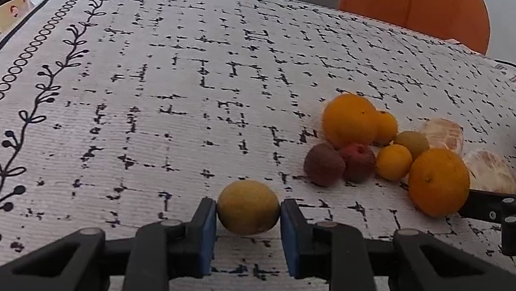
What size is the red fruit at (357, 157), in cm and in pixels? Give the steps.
True size ≈ 2.3 cm
Opposite edges: (355, 144), (362, 181)
Apparent size = √((362 - 355)² + (181 - 144)²) = 38 px
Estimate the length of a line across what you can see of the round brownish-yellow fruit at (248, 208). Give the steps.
True size ≈ 2.3 cm
Opposite edges: (248, 179), (248, 235)
Apparent size = 235 - 179 = 56 px
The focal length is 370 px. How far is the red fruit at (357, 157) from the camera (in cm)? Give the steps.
Distance from the camera = focal length · true size / apparent size = 370 · 2.3 / 38 = 22.4 cm
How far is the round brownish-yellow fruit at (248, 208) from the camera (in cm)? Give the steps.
Distance from the camera = focal length · true size / apparent size = 370 · 2.3 / 56 = 15.2 cm
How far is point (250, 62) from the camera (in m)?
0.31
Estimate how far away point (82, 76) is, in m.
0.24
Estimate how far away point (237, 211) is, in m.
0.15
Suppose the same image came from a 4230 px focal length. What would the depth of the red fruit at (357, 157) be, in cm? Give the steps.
Distance from the camera = focal length · true size / apparent size = 4230 · 2.3 / 38 = 256.0 cm
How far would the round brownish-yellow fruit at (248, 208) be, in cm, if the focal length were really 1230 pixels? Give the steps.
Distance from the camera = focal length · true size / apparent size = 1230 · 2.3 / 56 = 50.5 cm
